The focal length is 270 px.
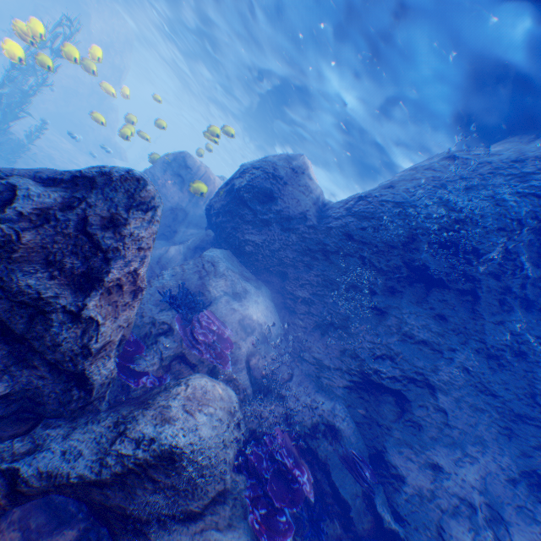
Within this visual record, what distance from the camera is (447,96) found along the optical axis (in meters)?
8.16

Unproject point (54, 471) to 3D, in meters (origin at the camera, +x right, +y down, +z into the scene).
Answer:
(-2.29, 2.13, 2.87)

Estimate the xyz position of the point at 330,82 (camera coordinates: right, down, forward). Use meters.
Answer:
(2.56, -8.07, 11.60)

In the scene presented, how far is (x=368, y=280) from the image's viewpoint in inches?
263

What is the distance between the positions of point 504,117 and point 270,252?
7.40 m

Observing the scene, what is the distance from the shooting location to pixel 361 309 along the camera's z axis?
6.65m

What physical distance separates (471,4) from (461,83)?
187cm

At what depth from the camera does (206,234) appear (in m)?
9.47

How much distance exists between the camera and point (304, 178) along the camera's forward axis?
312 inches

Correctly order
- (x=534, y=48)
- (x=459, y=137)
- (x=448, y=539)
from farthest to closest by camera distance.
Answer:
(x=459, y=137) > (x=534, y=48) > (x=448, y=539)

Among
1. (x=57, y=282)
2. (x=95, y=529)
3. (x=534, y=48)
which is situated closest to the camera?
(x=57, y=282)

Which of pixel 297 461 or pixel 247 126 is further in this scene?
pixel 247 126

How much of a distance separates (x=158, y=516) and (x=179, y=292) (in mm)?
3878

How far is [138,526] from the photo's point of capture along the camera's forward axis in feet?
10.8

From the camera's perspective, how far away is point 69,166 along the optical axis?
21.0m

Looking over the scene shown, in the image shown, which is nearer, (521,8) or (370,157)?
(521,8)

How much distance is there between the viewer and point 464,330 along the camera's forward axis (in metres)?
5.95

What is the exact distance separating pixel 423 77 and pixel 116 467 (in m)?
11.6

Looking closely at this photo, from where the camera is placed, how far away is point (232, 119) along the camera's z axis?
87.5ft

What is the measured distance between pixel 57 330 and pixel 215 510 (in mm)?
3206

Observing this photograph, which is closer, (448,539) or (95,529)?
(95,529)

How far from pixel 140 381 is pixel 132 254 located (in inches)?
94.3

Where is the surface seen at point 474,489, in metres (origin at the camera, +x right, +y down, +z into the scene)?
(3.80, 4.07, 5.04)
